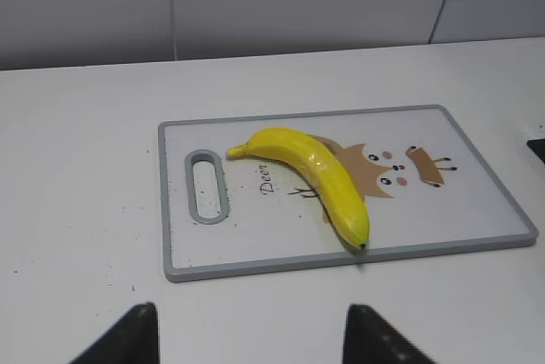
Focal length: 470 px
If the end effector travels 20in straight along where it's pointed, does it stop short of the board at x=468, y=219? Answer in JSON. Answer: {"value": false}
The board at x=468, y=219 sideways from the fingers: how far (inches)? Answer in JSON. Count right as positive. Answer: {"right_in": 8.6}
